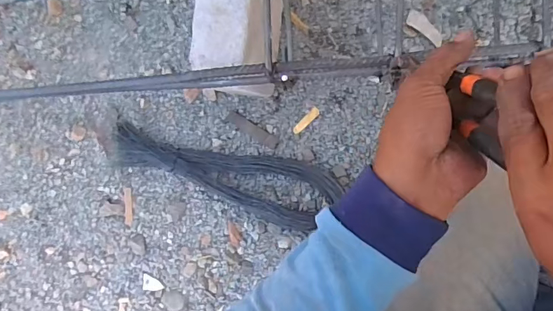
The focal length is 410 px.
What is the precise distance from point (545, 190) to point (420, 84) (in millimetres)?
124

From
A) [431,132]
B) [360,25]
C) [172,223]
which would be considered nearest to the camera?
[431,132]

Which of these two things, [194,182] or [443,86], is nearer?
[443,86]

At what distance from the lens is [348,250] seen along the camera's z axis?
27.6 cm

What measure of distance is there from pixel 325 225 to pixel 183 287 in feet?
1.816

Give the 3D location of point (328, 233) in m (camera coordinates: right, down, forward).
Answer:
(0.036, 0.054, 0.287)

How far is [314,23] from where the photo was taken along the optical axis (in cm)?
70.6

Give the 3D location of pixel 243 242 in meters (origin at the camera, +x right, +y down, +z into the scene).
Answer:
(-0.059, 0.156, 0.742)

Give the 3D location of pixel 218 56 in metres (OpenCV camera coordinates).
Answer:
(-0.074, -0.129, 0.535)

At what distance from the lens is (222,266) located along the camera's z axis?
749 millimetres

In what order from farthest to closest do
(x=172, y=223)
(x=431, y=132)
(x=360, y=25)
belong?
(x=172, y=223) → (x=360, y=25) → (x=431, y=132)

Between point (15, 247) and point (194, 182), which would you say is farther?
point (15, 247)

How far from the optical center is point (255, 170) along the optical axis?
28.83 inches

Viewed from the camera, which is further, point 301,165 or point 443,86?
point 301,165

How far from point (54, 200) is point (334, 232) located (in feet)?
2.271

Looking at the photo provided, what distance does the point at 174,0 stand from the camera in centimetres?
72.9

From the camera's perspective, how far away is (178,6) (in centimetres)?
72.5

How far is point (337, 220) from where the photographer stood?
0.286 meters

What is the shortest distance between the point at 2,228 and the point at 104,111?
322mm

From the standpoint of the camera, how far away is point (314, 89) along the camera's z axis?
71.2cm

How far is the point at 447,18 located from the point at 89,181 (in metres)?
0.699

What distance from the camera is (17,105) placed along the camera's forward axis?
31.40 inches

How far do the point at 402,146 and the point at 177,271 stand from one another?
598mm
